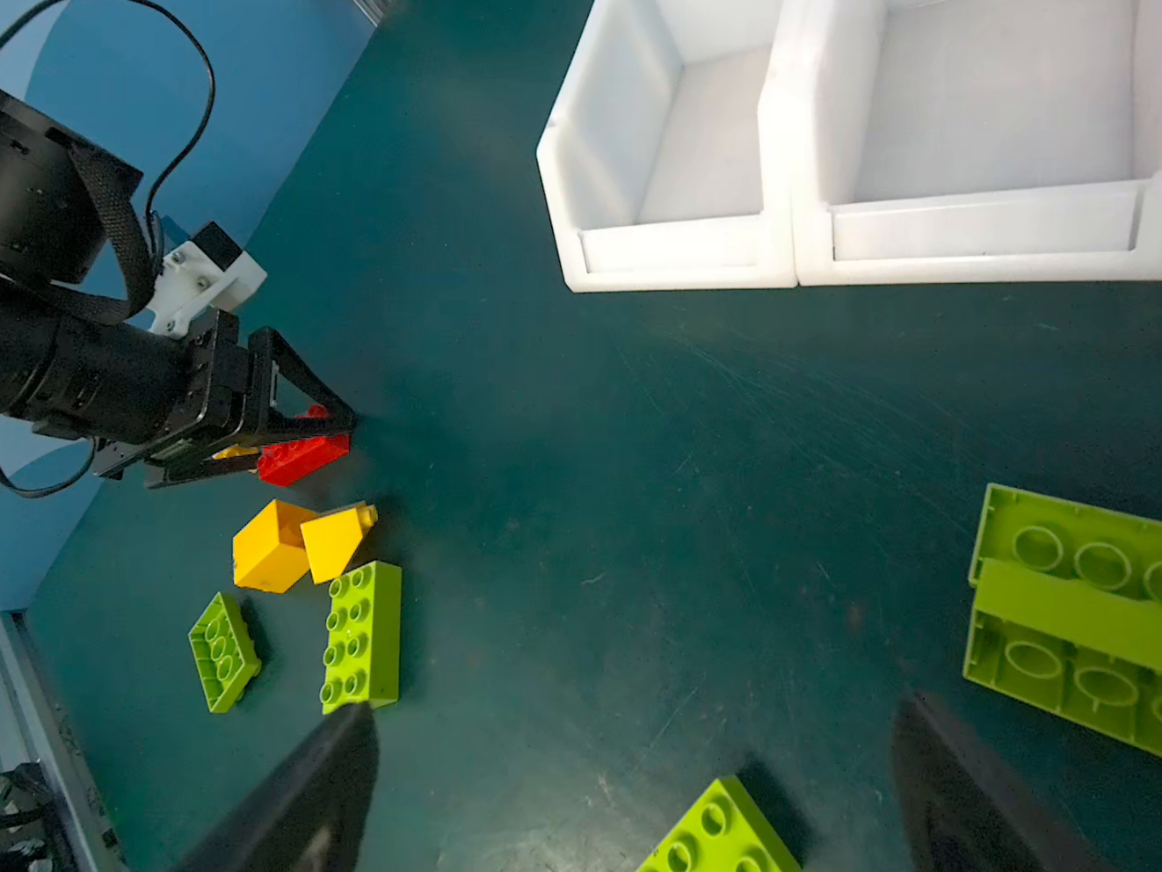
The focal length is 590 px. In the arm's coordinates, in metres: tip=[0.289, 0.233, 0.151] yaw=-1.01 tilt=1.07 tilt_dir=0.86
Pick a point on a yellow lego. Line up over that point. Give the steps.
Yellow lego: at (270, 560)
Where the gripper would land: (817, 770)
Gap right in the image ≈ -0.290 m
Gap up in the image ≈ 0.101 m
Image right, in the arm's axes = (cos(yaw), sin(yaw)) = (cos(-1.01), sin(-1.01)) = (0.532, -0.847)
Image up, in the arm's axes = (-sin(yaw), cos(yaw)) = (0.847, 0.532)
Move = gap right × image right + gap up × image up = -0.290 × (0.532, -0.847) + 0.101 × (0.847, 0.532) = (-0.069, 0.299) m
Target = tip + move = (0.289, 0.233) + (-0.069, 0.299) = (0.220, 0.532) m
Distance to move = √((-0.069)² + 0.299²) = 0.307 m
Already lined up (within 0.02 m)? 0.307 ≥ 0.02, so no
